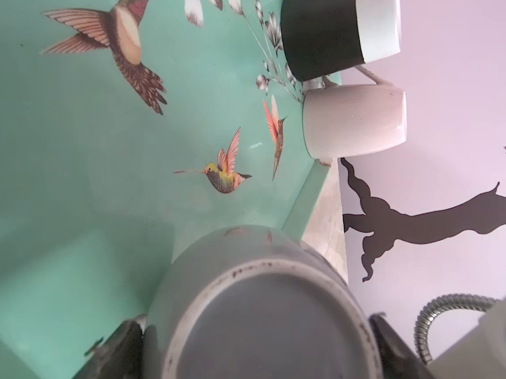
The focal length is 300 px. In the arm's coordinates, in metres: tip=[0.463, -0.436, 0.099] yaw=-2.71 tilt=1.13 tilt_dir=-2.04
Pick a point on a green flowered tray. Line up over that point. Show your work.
Green flowered tray: pixel (11, 212)
Where the gripper would land: (102, 305)
Error right in the image ≈ -0.037 m
Error up in the image ≈ 0.038 m
Image right, in the arm's axes = (cos(yaw), sin(yaw)) = (cos(-2.71), sin(-2.71)) = (-0.908, -0.418)
Image up, in the arm's axes = (-sin(yaw), cos(yaw)) = (0.418, -0.908)
Move = error right · image right + error up · image up = -0.037 · (-0.908, -0.418) + 0.038 · (0.418, -0.908) = (0.049, -0.019) m
Target = tip + move = (0.463, -0.436) + (0.049, -0.019) = (0.512, -0.455) m
Distance to move = √(0.049² + (-0.019)²) = 0.053 m
Lined up before the move (within 0.02 m)? 0.053 ≥ 0.02, so no
